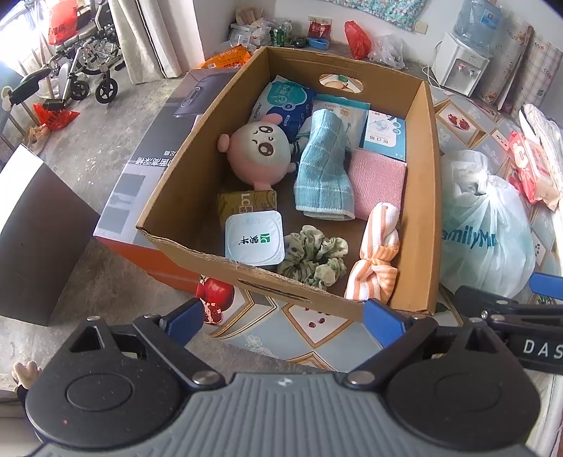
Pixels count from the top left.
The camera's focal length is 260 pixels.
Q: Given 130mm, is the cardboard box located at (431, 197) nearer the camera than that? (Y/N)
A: N
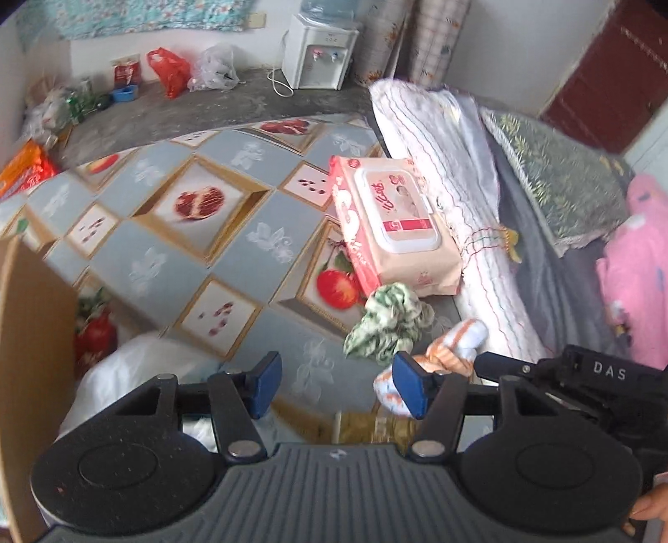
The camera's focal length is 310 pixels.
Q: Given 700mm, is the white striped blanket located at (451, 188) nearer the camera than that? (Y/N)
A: Y
